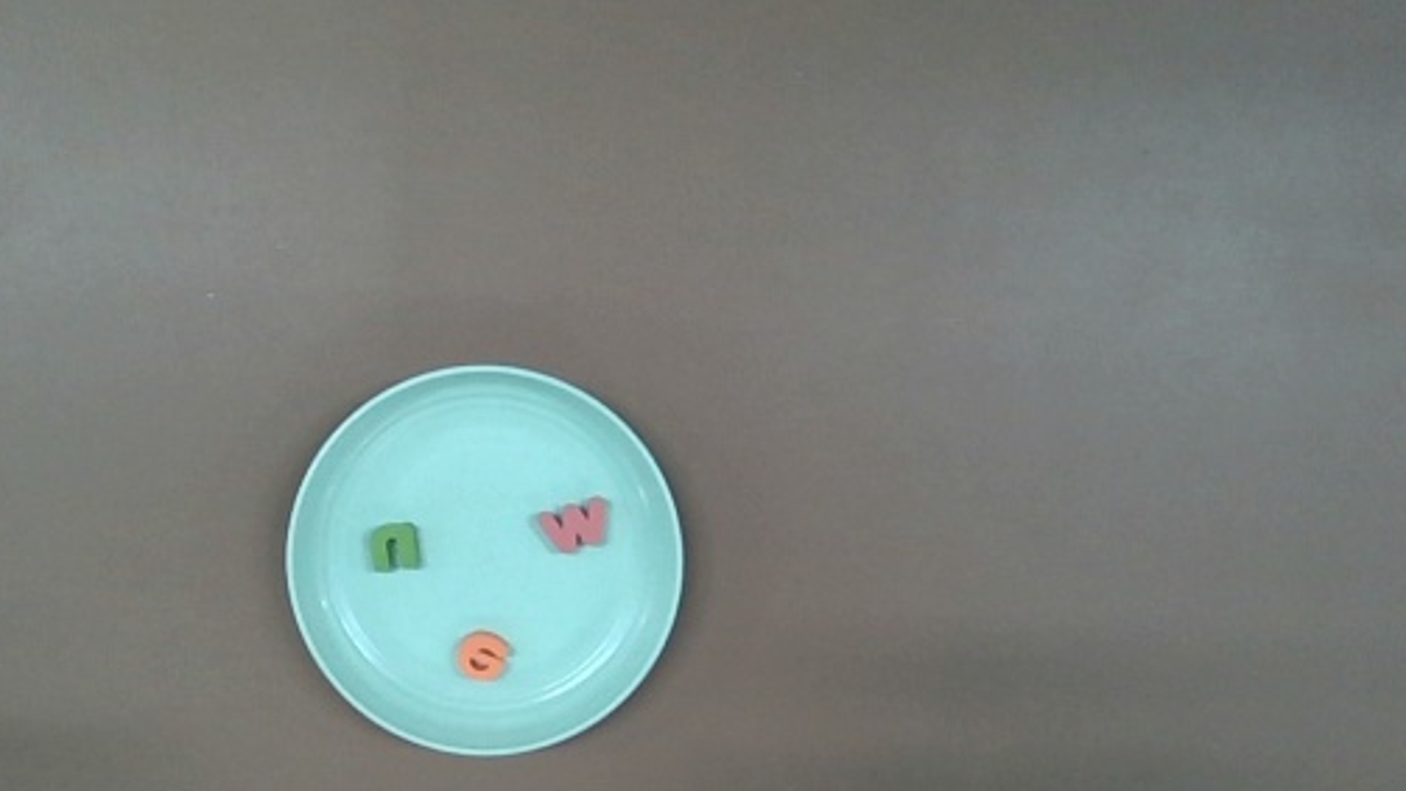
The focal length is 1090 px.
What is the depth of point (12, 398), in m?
0.556
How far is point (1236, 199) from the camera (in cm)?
54.4
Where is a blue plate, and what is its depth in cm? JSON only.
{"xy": [482, 498], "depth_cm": 55.7}
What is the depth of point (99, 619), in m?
0.571
